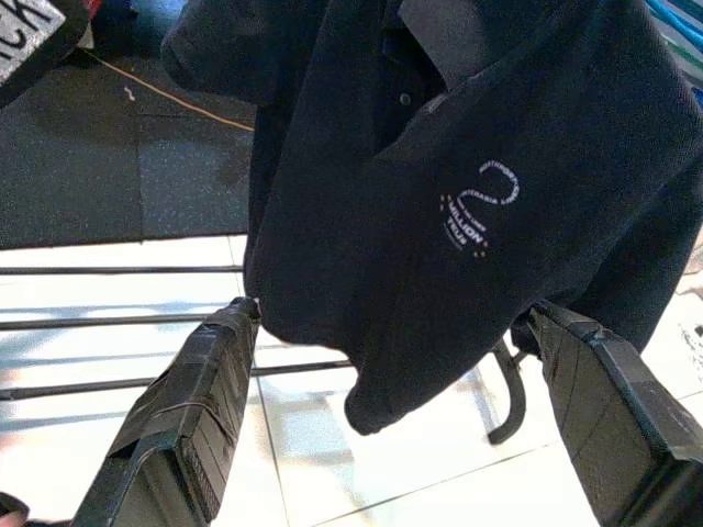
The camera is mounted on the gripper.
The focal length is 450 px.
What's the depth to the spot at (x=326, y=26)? 35.0 centimetres
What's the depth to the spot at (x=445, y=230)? 39.5 centimetres
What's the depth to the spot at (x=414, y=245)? 42.6 centimetres
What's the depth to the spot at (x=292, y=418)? 78.2 centimetres
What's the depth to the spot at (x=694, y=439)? 6.3 centimetres
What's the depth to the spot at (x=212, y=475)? 7.4 centimetres
